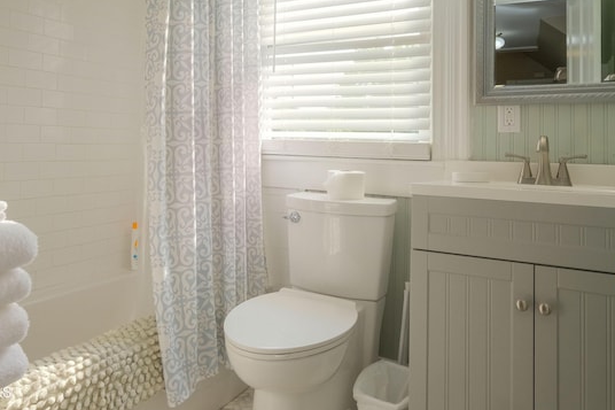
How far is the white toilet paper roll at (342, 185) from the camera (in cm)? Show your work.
Endpoints: (325, 185), (365, 185)
True size ≈ 17.3 cm
Size in the image = 365 - 325 = 40 px
Focal length ≈ 430 px
Depth = focal length * true size / size in the image = 430 * 17.3 / 40 = 186.0 cm
